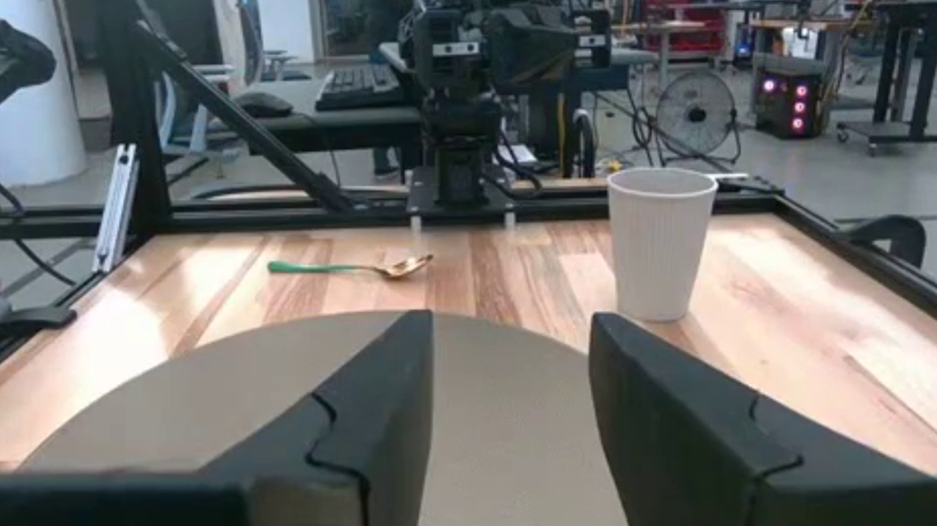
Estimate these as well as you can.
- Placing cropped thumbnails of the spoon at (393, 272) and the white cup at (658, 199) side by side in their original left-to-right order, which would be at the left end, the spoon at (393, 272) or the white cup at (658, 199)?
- The spoon
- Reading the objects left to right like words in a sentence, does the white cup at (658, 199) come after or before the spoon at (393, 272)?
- After
